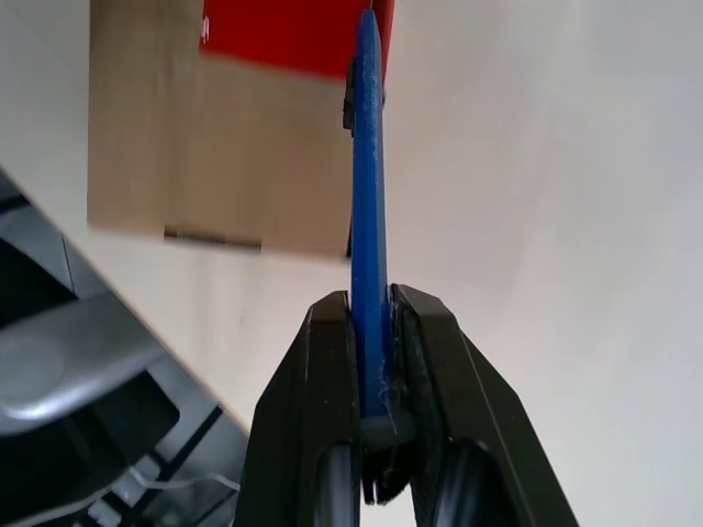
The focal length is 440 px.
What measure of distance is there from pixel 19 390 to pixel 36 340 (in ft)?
0.129

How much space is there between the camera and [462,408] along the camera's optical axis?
0.199 ft

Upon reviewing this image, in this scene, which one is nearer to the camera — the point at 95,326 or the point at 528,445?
the point at 528,445

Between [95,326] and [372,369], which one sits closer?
[372,369]

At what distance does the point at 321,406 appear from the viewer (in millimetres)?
60

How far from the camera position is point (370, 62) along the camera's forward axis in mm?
98

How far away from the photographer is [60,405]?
34.2cm

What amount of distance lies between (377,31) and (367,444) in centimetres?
9.1

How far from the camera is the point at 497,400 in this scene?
0.063 meters

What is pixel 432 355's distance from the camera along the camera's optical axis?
0.223 feet

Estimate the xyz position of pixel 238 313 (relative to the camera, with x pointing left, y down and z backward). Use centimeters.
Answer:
(5.4, 2.7, -22.4)

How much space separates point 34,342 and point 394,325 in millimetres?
376

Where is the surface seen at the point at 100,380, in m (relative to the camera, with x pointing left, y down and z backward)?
(0.208, 0.103, -0.369)

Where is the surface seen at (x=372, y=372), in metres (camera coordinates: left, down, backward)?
(-0.005, 0.019, -0.072)

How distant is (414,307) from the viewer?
77mm

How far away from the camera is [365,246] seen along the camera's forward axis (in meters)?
0.085

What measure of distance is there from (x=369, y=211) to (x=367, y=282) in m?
0.015

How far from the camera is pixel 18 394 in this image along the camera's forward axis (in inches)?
12.99

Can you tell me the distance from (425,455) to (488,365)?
0.056 feet
